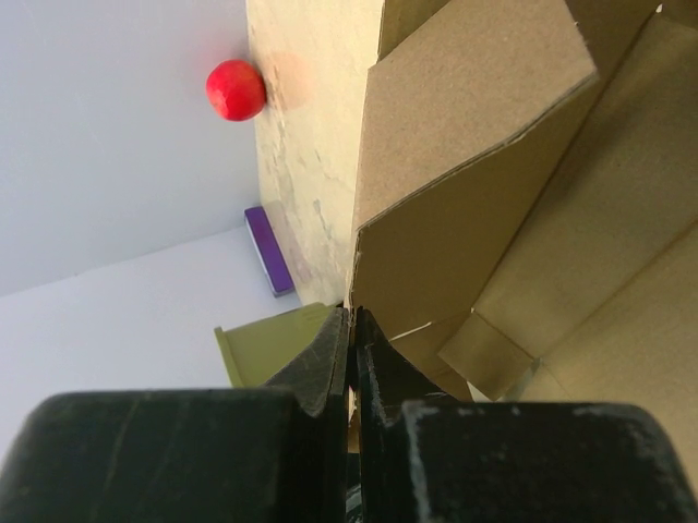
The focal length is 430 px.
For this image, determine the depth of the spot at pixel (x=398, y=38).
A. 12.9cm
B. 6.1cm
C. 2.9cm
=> A
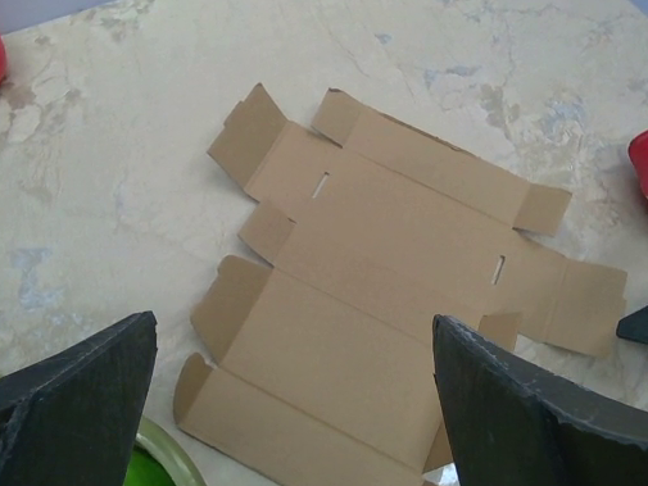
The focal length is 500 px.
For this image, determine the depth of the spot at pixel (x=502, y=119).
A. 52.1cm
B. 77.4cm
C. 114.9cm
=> A
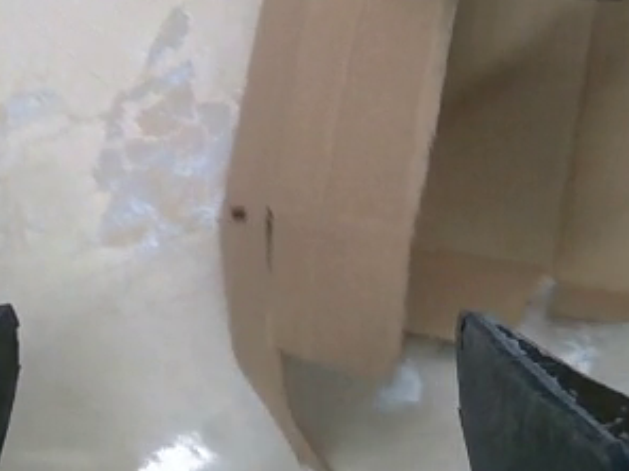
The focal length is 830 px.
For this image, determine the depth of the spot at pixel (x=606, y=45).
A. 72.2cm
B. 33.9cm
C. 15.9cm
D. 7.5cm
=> B
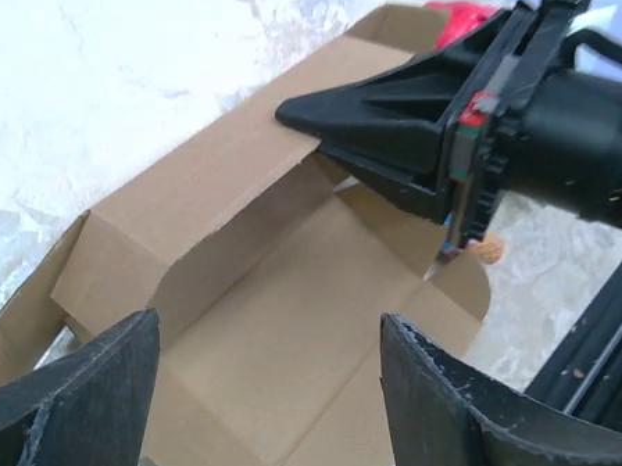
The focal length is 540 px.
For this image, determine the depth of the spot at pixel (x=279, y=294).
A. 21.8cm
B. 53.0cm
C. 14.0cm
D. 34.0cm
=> D
